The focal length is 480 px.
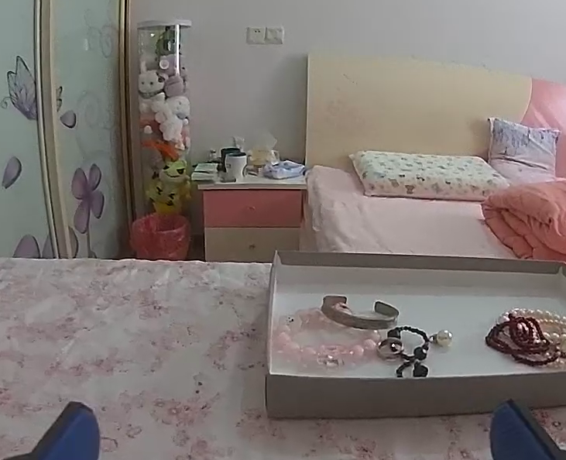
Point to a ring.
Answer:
[403, 351]

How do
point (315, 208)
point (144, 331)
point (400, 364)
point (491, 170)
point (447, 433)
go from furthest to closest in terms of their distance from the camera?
point (491, 170) > point (315, 208) > point (144, 331) > point (400, 364) > point (447, 433)

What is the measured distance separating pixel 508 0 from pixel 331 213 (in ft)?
5.240

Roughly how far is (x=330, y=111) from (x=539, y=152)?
1071mm

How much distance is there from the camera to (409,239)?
1466mm

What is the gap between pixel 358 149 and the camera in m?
2.253

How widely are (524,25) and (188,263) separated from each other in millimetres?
2416

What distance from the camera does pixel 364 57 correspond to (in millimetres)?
2152

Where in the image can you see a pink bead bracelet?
(320, 348)

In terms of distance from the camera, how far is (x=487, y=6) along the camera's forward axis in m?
2.113

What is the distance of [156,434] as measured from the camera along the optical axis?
0.875 feet

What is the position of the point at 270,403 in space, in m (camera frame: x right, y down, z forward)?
(-0.008, 0.108, 0.282)

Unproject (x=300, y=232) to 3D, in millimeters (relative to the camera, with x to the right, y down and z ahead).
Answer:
(74, 11, 2083)

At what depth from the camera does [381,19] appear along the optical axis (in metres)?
2.143

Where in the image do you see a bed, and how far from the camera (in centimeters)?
(421, 228), 155.2 centimeters

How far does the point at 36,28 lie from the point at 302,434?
1.509 meters

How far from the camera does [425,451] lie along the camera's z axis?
0.257 meters

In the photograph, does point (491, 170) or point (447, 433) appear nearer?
point (447, 433)

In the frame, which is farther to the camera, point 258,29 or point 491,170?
point 258,29

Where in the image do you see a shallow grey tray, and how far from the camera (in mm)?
(453,396), 278 mm

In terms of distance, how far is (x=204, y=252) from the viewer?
87.16 inches

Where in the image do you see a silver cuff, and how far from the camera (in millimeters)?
(348, 318), 373 millimeters

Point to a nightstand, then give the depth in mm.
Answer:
(252, 215), 2062 mm
